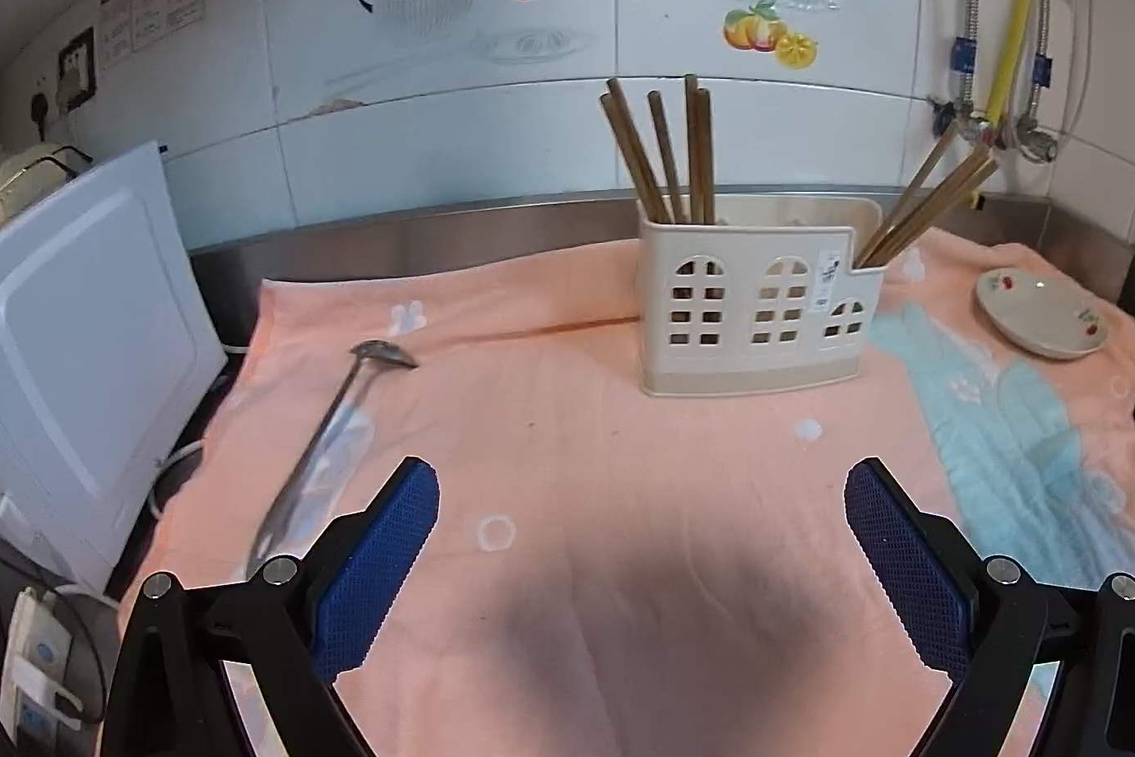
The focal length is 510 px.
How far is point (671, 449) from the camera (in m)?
0.344
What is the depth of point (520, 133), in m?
0.425
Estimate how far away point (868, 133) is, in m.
0.484
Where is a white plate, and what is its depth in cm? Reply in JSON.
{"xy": [1049, 317], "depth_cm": 47.3}
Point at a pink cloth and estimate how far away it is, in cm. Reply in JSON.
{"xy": [684, 617], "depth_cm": 23.6}
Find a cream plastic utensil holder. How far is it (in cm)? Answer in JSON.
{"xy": [757, 302], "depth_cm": 35.2}
